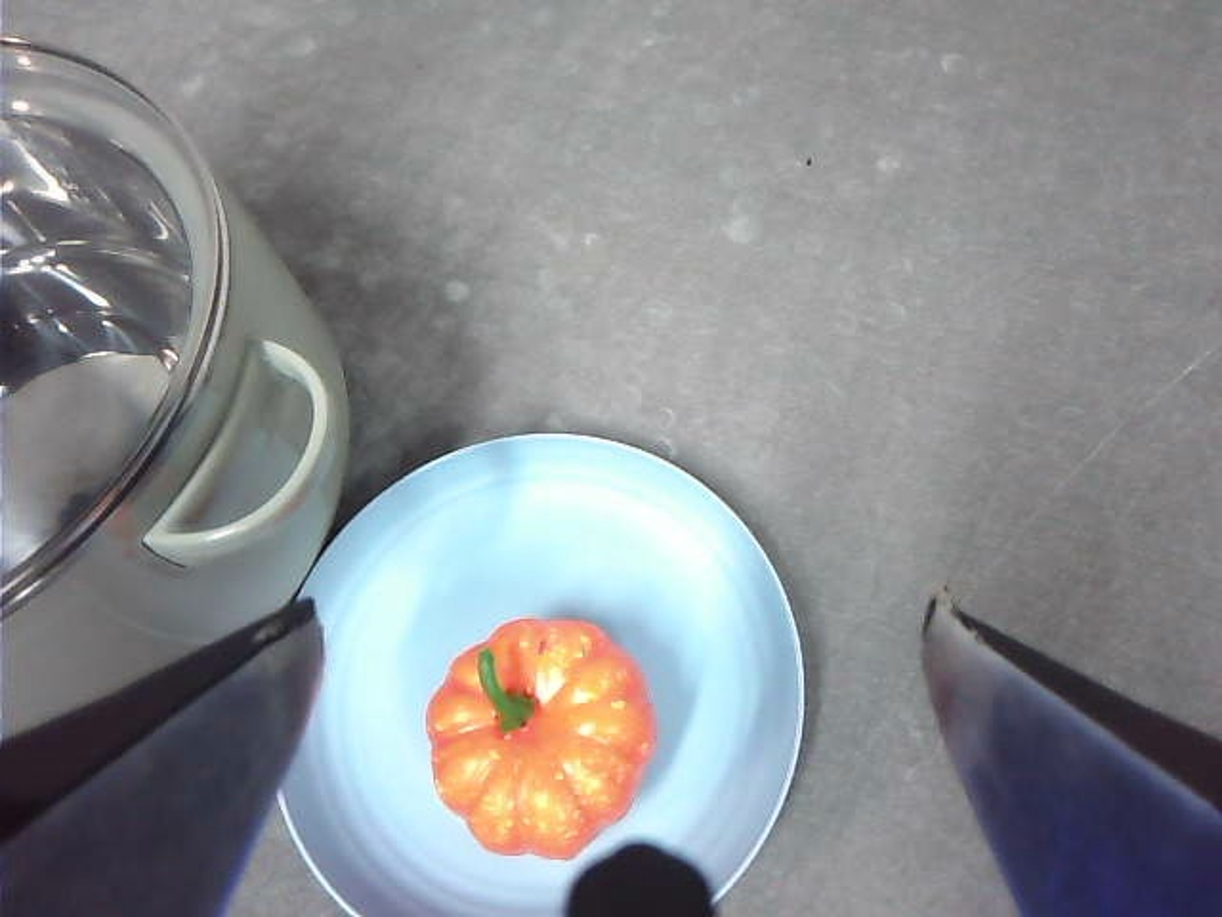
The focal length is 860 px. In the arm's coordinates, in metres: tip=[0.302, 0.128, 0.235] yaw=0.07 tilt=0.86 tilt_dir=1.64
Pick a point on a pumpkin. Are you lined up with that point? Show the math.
Pumpkin: pixel (541, 736)
Going straight down, the gripper lands at: (619, 775)
Gap right in the picture ≈ -0.025 m
Gap up in the picture ≈ 0.011 m
Picture right, in the arm's axes = (cos(yaw), sin(yaw)) = (cos(0.07), sin(0.07)) = (0.998, 0.070)
Picture up, in the arm's axes = (-sin(yaw), cos(yaw)) = (-0.070, 0.998)
Move = gap right × picture right + gap up × picture up = -0.025 × (0.998, 0.070) + 0.011 × (-0.070, 0.998) = (-0.026, 0.009) m
New position = tip + move = (0.302, 0.128) + (-0.026, 0.009) = (0.276, 0.137) m
Distance to move = √((-0.026)² + 0.009²) = 0.028 m
Lined up (within 0.02 m)? 0.028 ≥ 0.02, so no
